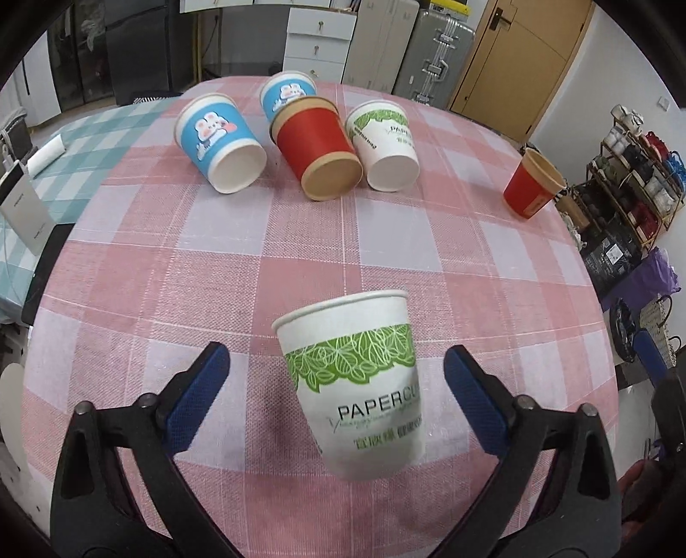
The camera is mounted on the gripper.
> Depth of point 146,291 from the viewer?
16.5cm
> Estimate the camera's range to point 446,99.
134.9cm
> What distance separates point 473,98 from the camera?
185.6cm
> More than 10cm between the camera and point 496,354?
yes
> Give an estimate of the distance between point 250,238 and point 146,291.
9.6cm
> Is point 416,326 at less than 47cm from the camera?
yes
